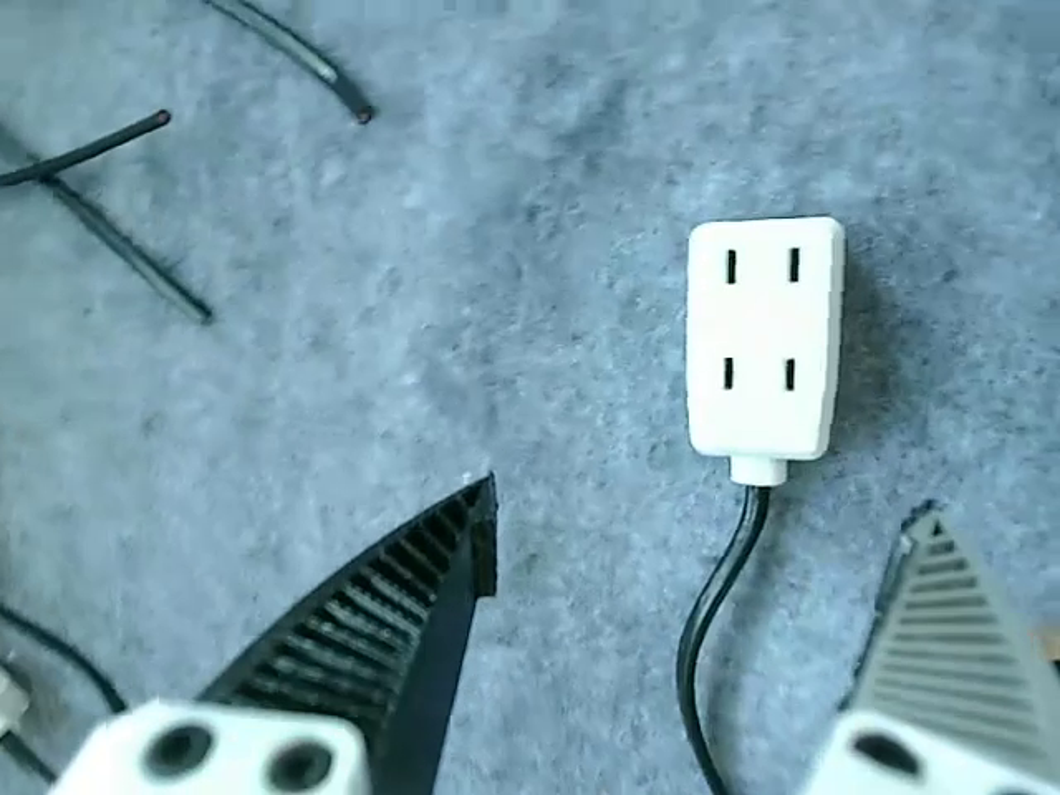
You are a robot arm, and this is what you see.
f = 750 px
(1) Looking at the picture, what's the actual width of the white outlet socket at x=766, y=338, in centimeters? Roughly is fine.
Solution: Approximately 3 cm.
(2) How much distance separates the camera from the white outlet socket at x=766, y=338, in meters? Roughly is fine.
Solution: Close to 0.14 m.
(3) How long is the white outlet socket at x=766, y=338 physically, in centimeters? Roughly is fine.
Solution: Probably 5 cm.
